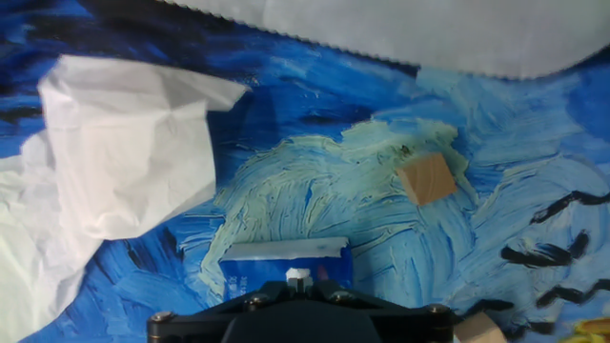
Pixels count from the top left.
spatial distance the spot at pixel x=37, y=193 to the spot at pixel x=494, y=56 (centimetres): 35
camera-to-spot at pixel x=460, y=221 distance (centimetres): 33
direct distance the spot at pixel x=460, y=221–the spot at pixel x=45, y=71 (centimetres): 33
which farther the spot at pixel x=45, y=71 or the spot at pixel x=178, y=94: spot at pixel x=45, y=71
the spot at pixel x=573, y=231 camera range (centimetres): 33
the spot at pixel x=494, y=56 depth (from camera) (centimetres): 32
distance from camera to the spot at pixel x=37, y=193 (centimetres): 32
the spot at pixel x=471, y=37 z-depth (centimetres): 32
